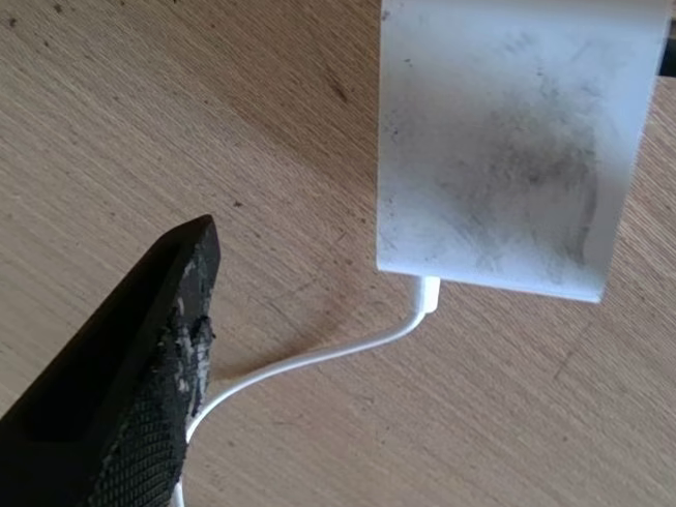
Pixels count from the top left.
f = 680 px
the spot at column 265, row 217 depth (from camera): 171mm
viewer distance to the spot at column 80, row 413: 82mm
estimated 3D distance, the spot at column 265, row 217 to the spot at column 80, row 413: 94mm
